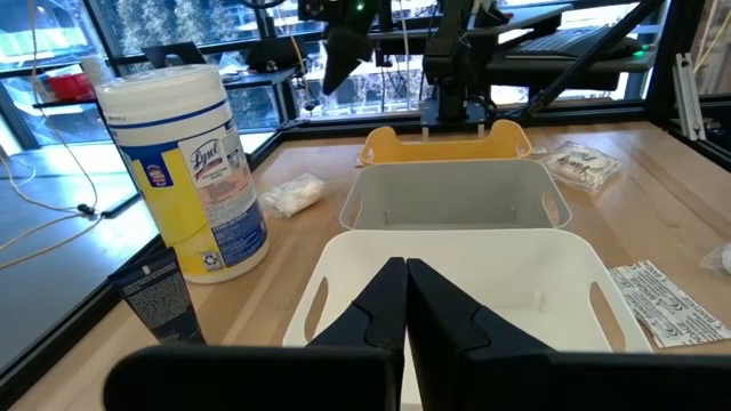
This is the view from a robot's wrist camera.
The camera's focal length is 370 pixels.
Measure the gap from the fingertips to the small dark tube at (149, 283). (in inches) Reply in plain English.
Right now, the small dark tube at (149, 283) is 10 in from the gripper tips.
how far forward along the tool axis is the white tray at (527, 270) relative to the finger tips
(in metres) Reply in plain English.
Along the gripper's pointing direction, the white tray at (527, 270) lies ahead of the fingertips by 0.16 m.
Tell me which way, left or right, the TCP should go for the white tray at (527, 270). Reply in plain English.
To line up with the white tray at (527, 270), the gripper must shift right.
